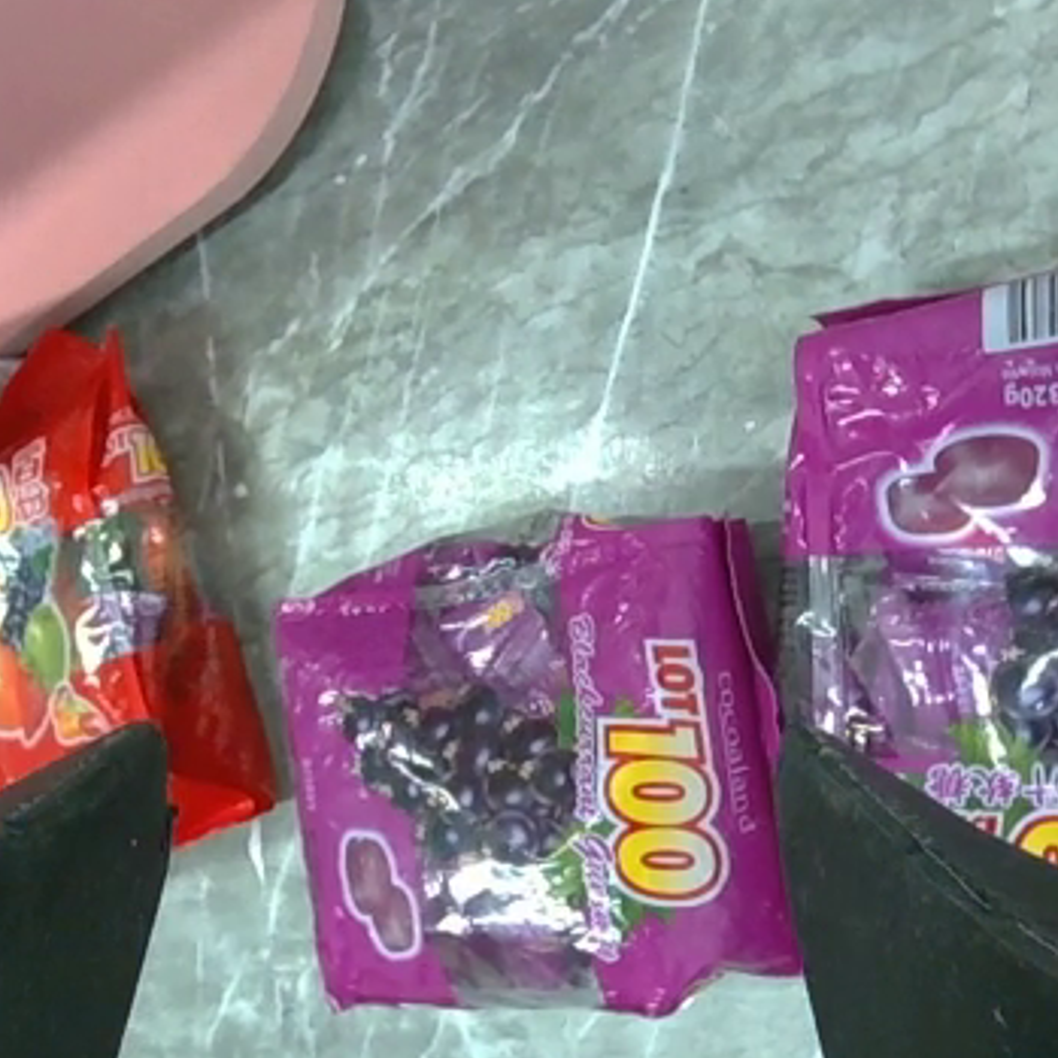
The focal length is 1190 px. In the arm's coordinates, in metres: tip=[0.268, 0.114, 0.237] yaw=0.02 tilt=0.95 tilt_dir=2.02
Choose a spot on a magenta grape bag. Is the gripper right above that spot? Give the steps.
Magenta grape bag: pixel (532, 719)
Where the gripper would land: (844, 656)
Offset right in the image ~ -0.084 m
Offset up in the image ~ -0.020 m
Image right, in the arm's axes = (cos(yaw), sin(yaw)) = (cos(0.02), sin(0.02)) = (1.000, 0.020)
Image up, in the arm's axes = (-sin(yaw), cos(yaw)) = (-0.020, 1.000)
Move = offset right * image right + offset up * image up = -0.084 * (1.000, 0.020) + (-0.020) * (-0.020, 1.000) = (-0.084, -0.022) m
Target = tip + move = (0.268, 0.114) + (-0.084, -0.022) = (0.184, 0.092) m
Length of the move = sqrt((-0.084)**2 + (-0.022)**2) = 0.087 m
Lined up (within 0.02 m)? 0.087 >= 0.02, so no
